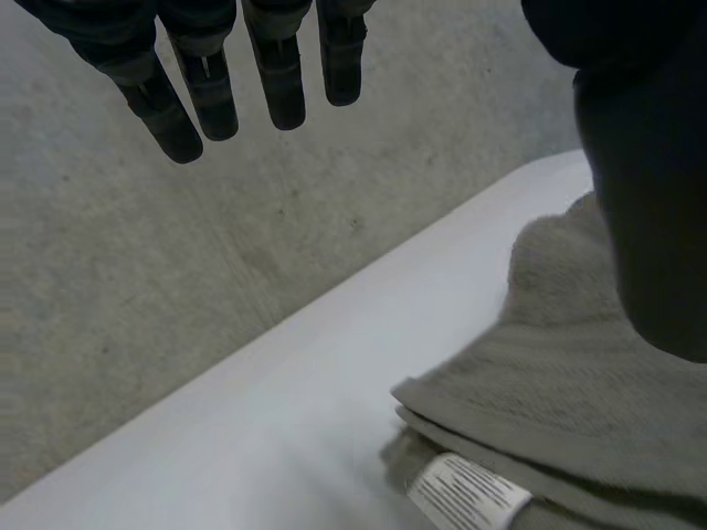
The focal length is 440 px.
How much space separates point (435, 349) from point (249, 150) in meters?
0.445

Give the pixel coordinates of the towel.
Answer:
(552, 366)

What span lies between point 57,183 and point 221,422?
372mm

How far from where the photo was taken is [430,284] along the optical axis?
0.527 meters

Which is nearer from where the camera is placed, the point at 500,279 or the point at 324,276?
the point at 500,279

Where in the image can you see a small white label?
(470,490)

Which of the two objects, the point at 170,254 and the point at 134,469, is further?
the point at 170,254

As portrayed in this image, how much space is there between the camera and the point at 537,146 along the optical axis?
0.964 metres

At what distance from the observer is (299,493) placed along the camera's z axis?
29.1 cm

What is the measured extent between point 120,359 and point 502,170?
78.2 cm

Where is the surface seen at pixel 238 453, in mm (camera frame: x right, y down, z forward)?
(-101, 161, 376)

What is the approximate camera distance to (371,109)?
0.763 meters

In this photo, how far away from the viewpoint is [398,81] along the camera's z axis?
0.788m

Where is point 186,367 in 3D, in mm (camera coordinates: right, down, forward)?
(-242, 142, 621)

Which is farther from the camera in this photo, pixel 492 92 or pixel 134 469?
pixel 492 92

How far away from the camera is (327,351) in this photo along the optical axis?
1.600 ft

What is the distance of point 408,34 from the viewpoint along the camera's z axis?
797 mm

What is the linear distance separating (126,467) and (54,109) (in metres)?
0.443

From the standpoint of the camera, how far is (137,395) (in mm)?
592
